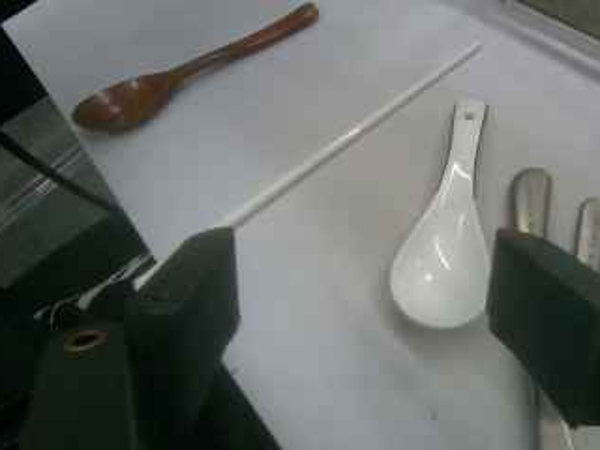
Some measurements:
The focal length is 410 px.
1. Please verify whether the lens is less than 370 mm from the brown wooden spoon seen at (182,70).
Yes.
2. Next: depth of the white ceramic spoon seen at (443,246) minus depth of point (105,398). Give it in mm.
128
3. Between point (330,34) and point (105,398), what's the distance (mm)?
274
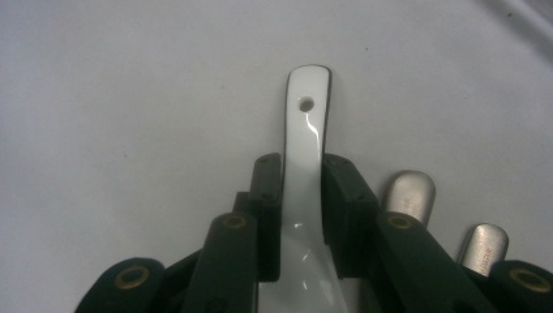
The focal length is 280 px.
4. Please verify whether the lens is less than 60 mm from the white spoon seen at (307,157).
No.
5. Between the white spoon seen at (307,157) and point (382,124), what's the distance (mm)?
41
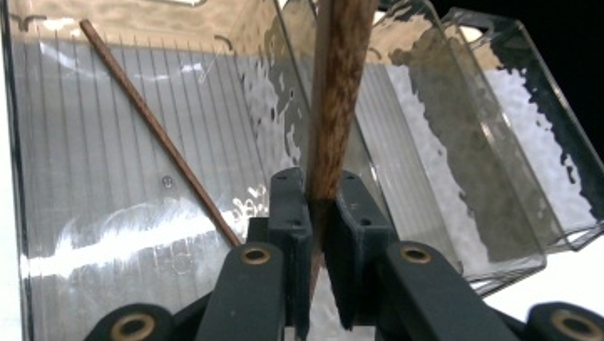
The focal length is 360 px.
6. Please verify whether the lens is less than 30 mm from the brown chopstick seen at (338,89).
No.
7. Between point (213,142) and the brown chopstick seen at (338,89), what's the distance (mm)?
210
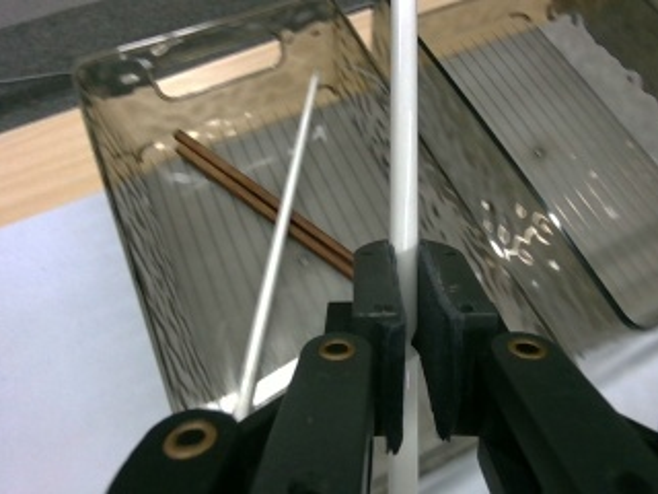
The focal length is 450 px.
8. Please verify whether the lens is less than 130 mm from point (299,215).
No.
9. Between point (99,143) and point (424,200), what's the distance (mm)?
176
